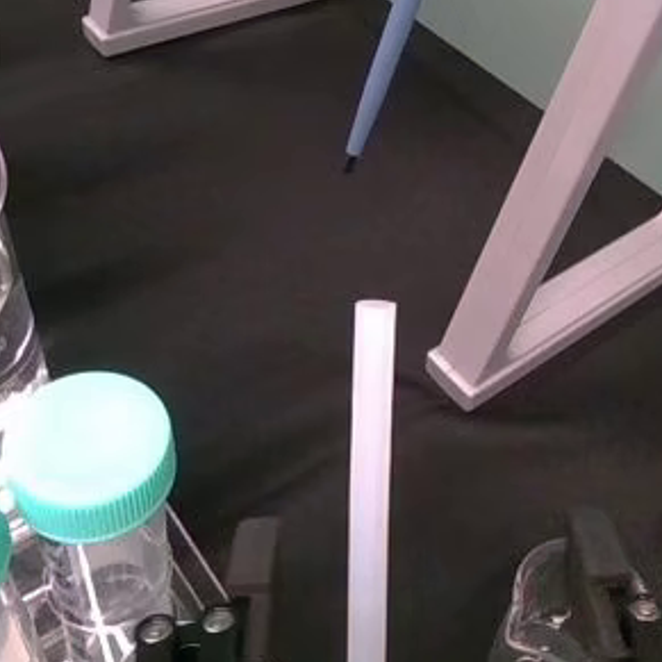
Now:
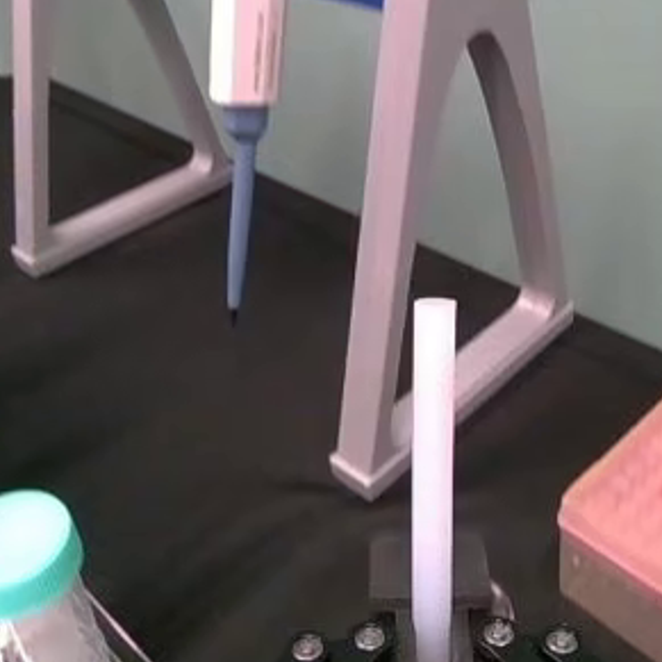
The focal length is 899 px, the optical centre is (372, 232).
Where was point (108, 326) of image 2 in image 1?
[182, 133]
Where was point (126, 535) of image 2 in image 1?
[181, 389]
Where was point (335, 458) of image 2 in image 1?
[434, 355]
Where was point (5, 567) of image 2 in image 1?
[83, 481]
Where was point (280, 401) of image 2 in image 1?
[373, 268]
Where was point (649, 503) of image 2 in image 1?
out of view
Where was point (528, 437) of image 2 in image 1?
[653, 376]
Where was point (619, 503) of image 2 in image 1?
out of view
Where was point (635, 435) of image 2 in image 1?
out of view
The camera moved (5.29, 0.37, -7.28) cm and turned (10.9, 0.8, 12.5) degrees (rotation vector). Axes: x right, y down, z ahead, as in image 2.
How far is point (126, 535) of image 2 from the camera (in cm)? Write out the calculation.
In image 1: (181, 389)
Lens distortion: small
Corrected for the turn = (181, 389) rotated by (-10.9, -0.8, -12.5) degrees = (217, 615)
Parallax in x = 217 - 126 = 91 px
Pixels from centre = 217 - 372 = -155 px
Depth = (focal length * move right - pixels from centre * move ahead) / parallax = (899 * 5.29 - (-155) * (-7.28)) / 91 = (4755.71 - 1128.4) / 91 = 3627.31 / 91 = 39.9 cm
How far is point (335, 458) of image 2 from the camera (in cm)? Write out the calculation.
In image 1: (434, 355)
Lens distortion: small
Corrected for the turn = (434, 355) rotated by (-10.9, -0.8, -12.5) degrees = (469, 518)
Parallax in x = 469 - 335 = 134 px
Pixels from centre = 469 - 372 = 97 px
Depth = (focal length * move right - pixels from centre * move ahead) / parallax = (899 * 5.29 - 97 * (-7.28)) / 134 = (4755.71 - (-706.16)) / 134 = 5461.87 / 134 = 40.8 cm
